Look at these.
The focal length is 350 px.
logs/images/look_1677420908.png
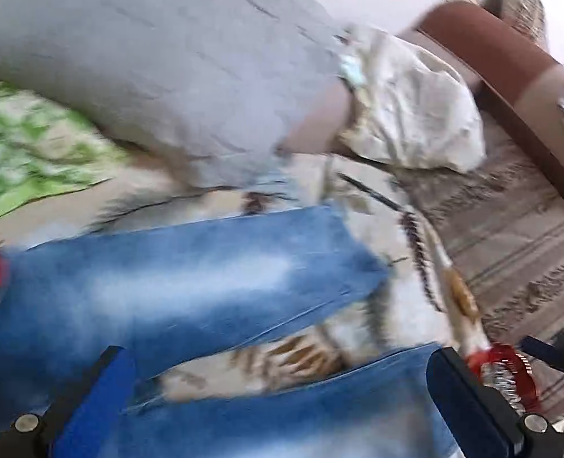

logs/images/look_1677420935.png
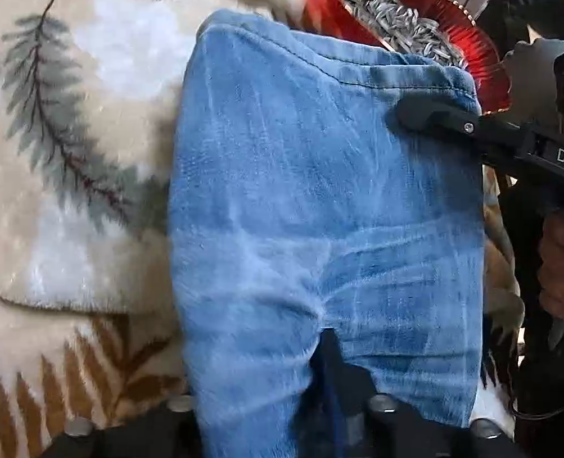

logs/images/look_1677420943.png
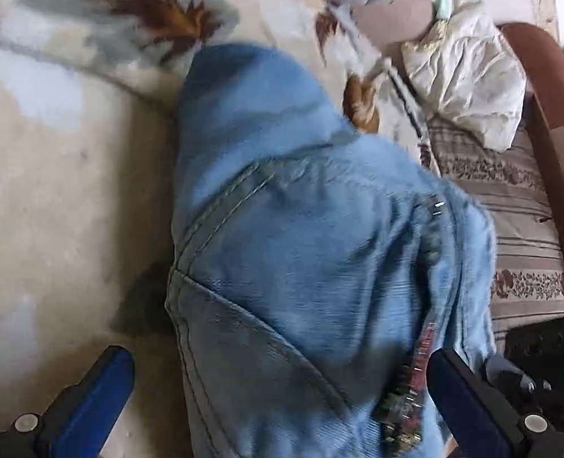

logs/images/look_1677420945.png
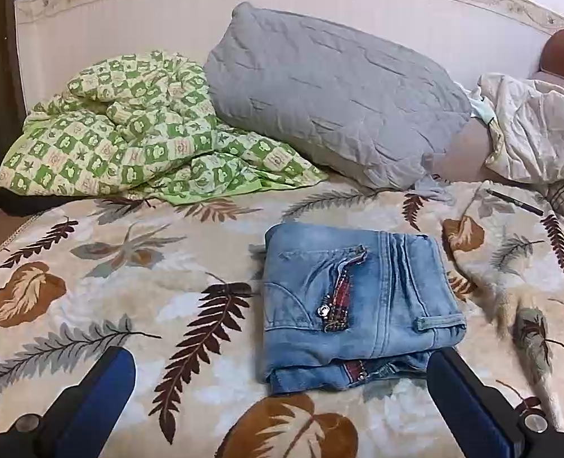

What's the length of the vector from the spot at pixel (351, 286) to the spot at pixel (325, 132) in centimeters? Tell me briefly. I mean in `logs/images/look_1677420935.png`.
The distance is about 6.6 centimetres.
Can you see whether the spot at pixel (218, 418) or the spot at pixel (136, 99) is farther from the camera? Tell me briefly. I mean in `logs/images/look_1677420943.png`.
The more distant is the spot at pixel (136, 99).
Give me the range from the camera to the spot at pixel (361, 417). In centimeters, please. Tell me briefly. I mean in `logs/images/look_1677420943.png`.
Somewhere near 9.0 centimetres.
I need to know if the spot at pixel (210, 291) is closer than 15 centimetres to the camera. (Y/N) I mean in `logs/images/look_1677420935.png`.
Y.
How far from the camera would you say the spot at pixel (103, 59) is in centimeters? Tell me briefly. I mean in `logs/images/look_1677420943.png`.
Depth: 12.7 centimetres.
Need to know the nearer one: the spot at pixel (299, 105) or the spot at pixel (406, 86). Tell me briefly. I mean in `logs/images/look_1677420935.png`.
The spot at pixel (299, 105), I think.
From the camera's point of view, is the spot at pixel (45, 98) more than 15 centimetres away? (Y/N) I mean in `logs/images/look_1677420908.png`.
Y.
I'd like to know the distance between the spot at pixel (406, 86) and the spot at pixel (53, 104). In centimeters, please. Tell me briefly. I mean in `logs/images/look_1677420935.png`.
I get 19.2 centimetres.
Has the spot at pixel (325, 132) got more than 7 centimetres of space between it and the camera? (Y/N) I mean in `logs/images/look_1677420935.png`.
Y.
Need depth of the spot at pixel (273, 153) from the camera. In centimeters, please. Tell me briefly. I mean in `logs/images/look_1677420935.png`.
The spot at pixel (273, 153) sits about 12.8 centimetres away.
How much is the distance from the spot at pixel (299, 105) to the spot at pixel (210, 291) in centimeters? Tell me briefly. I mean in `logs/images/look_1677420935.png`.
I'd say 8.5 centimetres.
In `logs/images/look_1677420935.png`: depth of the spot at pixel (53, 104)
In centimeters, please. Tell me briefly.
I'd estimate 15.2 centimetres.
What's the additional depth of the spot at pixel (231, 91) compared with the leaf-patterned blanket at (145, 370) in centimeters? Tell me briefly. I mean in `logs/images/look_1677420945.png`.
Around 39.9 centimetres deeper.
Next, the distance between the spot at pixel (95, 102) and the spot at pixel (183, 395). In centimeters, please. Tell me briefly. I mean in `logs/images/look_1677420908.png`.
approx 33.9 centimetres
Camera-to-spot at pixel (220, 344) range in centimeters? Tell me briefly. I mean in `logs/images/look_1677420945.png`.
Maybe 35.1 centimetres.
